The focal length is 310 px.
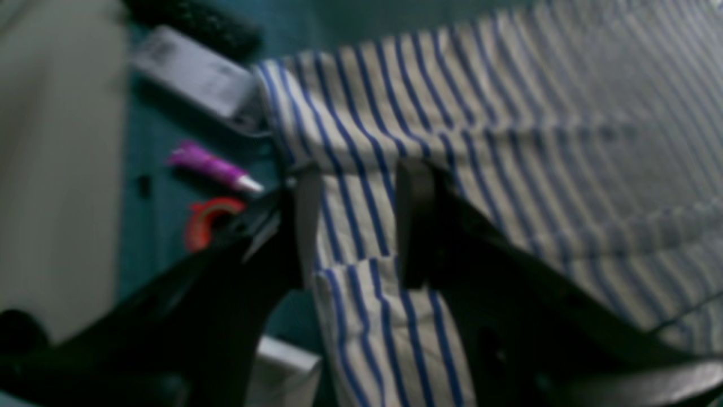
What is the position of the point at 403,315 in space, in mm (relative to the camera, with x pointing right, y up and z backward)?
(24, -72, -203)

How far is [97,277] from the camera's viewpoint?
0.233m

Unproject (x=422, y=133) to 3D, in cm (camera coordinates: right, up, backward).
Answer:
(4.4, 5.8, -24.5)

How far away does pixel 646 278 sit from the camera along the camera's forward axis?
20.9 centimetres

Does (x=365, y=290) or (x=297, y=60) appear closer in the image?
(x=365, y=290)

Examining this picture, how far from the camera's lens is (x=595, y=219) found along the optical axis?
22.1 cm

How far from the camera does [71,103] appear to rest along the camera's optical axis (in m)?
0.277

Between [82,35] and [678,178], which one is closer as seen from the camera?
[678,178]

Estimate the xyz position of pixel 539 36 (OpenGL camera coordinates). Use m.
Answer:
(0.153, 0.151, -0.271)

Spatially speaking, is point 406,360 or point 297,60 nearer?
point 406,360

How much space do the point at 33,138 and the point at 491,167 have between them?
1.306ft

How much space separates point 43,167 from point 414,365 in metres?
0.346

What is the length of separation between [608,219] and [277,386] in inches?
10.09

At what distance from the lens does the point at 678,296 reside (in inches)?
8.05

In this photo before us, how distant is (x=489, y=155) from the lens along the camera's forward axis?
0.239 meters

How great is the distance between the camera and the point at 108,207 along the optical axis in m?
0.248

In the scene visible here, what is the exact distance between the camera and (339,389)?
0.195 meters

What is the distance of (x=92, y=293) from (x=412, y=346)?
24.2 cm

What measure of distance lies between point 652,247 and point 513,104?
0.144 m

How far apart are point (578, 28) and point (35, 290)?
0.502 metres

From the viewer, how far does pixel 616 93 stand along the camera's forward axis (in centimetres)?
25.0
